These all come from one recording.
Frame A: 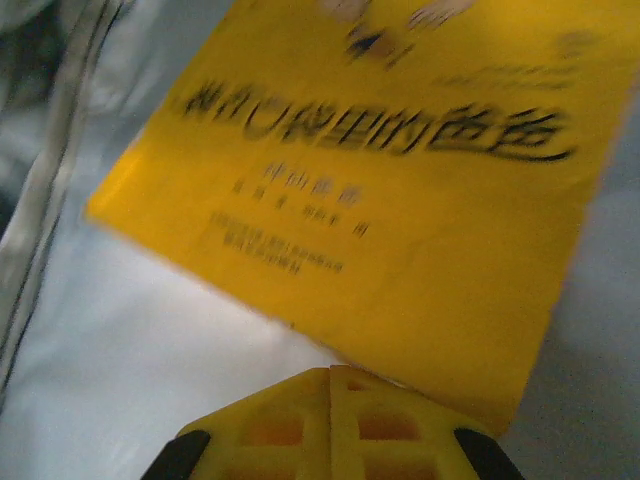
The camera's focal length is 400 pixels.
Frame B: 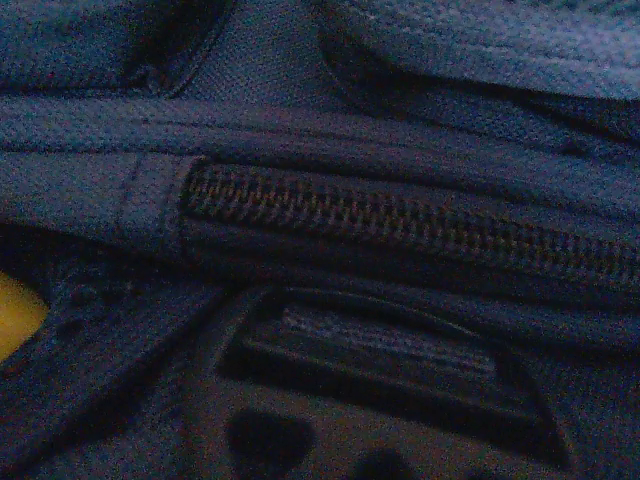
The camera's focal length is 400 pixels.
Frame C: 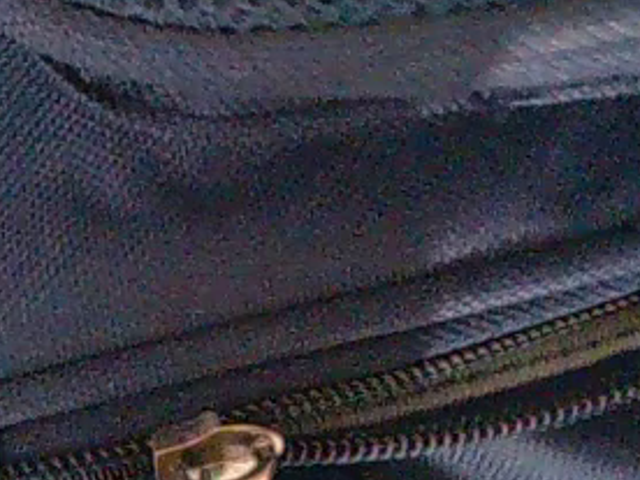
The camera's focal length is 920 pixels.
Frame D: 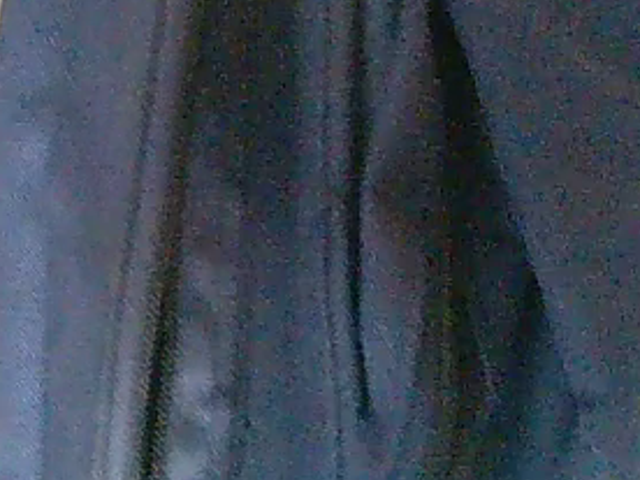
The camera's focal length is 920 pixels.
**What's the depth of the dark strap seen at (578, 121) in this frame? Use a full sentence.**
Relative to the camera, the dark strap seen at (578, 121) sits at a depth of 171 millimetres.

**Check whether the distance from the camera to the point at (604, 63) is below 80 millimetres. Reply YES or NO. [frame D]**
NO

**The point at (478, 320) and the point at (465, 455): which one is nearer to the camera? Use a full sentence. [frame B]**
Looking at the point at (478, 320) and the point at (465, 455), the camera sits closer to the point at (465, 455).

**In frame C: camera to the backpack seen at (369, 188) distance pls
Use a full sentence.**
The backpack seen at (369, 188) sits 90 millimetres from the camera.

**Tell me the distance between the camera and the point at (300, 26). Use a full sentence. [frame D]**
The distance between the lens and the point at (300, 26) is 181 millimetres.

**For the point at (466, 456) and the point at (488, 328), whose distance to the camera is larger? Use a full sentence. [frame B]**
Depth comparison of the point at (466, 456) and the point at (488, 328): the farther is the point at (488, 328).

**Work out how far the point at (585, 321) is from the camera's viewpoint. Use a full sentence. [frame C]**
The camera depth at the point at (585, 321) is 96 millimetres.

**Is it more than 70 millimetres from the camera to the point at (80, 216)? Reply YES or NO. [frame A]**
YES

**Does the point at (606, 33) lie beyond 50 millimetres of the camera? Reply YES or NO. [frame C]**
YES

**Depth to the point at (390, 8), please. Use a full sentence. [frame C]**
The range from the camera to the point at (390, 8) is 76 millimetres.

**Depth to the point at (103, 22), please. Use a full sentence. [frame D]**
The photo places the point at (103, 22) at a depth of 176 millimetres.

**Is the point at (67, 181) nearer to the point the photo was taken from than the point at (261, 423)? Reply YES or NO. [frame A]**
NO

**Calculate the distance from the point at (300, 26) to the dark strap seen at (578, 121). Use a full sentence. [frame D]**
The segment joining the point at (300, 26) and the dark strap seen at (578, 121) has a length of 55 millimetres.

